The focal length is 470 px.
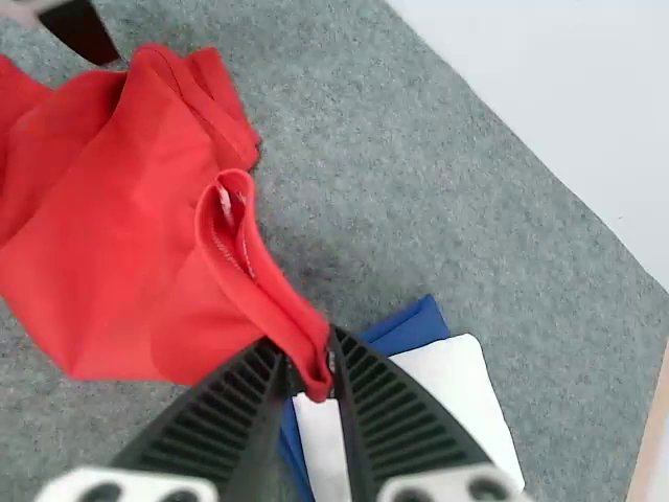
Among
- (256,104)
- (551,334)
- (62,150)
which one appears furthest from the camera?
(551,334)

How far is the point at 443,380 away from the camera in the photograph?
327mm

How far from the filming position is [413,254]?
1.362 ft

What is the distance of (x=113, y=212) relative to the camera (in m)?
0.27

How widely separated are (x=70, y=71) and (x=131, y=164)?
3.71 inches

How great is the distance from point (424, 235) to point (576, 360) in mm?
215

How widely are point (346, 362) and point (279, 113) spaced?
0.30 meters

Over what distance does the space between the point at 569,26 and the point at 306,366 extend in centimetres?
38.6

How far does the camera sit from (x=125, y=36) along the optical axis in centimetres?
33.5

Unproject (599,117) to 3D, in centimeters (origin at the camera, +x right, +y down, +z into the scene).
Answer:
(24.1, -11.6, 42.9)

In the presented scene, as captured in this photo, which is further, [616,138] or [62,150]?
[616,138]

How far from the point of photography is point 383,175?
41.4 cm

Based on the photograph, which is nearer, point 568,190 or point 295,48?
point 295,48

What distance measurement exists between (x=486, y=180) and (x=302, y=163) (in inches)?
7.74

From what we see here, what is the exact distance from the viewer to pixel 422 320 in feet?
1.27

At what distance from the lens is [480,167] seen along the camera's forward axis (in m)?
0.47

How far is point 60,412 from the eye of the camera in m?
0.28

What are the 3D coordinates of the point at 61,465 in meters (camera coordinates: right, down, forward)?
(-0.156, 0.127, 0.276)

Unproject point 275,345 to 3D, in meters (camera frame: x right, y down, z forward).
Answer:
(-0.015, 0.026, 0.125)

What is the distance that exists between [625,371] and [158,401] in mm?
477

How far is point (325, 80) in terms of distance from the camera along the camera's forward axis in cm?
40.4

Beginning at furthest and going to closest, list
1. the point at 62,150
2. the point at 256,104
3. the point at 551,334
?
the point at 551,334 > the point at 256,104 > the point at 62,150

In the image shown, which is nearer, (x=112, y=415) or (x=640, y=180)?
(x=112, y=415)
